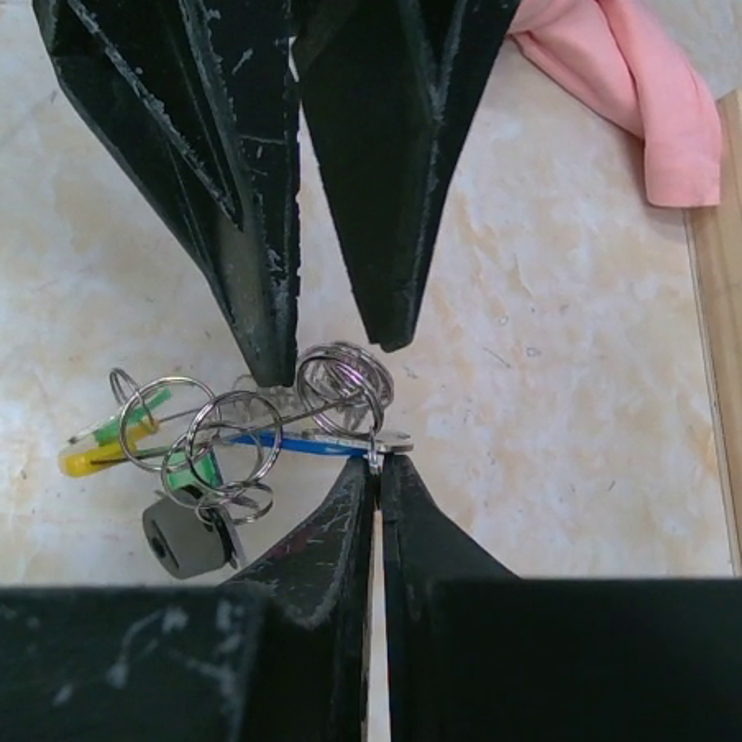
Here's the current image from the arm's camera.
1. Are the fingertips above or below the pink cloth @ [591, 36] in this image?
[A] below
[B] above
[A] below
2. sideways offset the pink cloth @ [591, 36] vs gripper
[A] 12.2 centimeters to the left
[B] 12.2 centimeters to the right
[B] 12.2 centimeters to the right
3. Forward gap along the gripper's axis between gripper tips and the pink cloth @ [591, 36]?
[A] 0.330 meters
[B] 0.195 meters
[A] 0.330 meters
